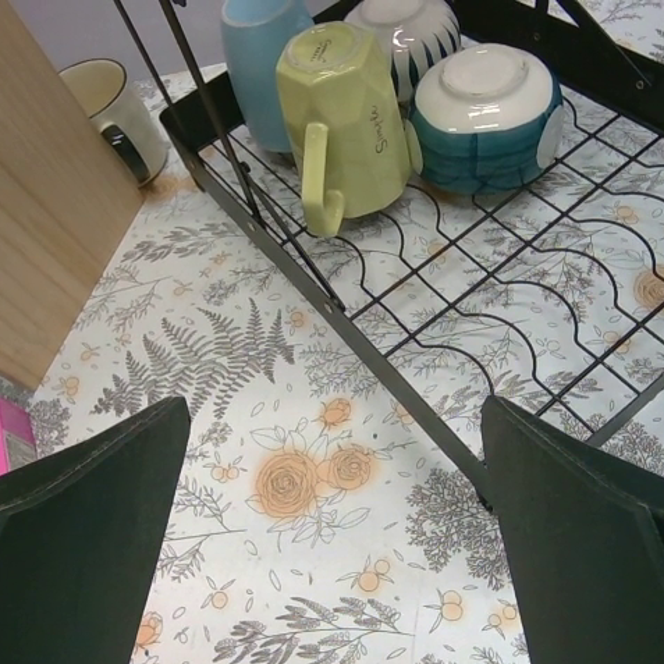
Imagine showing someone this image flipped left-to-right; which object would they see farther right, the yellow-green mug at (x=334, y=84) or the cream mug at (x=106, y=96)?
The cream mug
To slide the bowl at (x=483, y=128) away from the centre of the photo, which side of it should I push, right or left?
Left
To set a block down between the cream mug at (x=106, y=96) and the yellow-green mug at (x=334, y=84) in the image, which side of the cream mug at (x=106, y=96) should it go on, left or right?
Right
